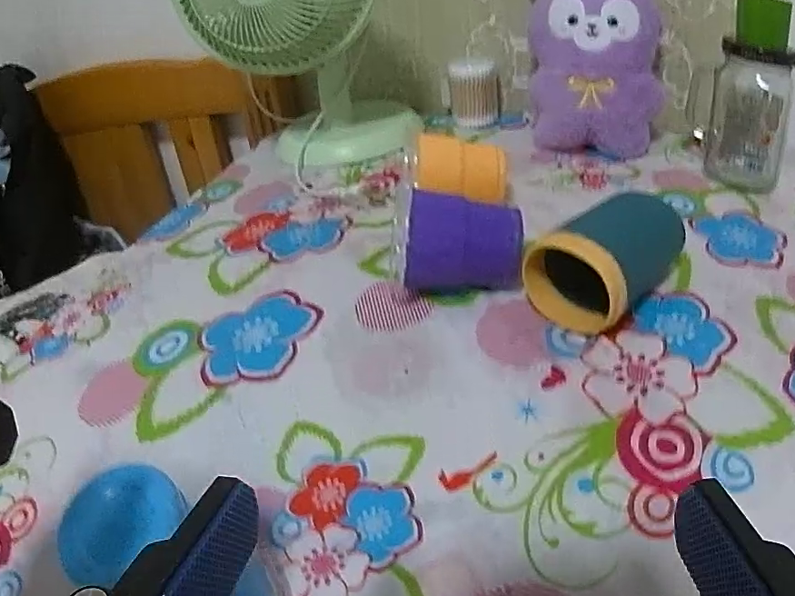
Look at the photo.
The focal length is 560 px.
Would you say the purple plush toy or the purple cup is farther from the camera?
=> The purple plush toy sits farther back.
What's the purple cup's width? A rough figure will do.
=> Looks like 3 in.
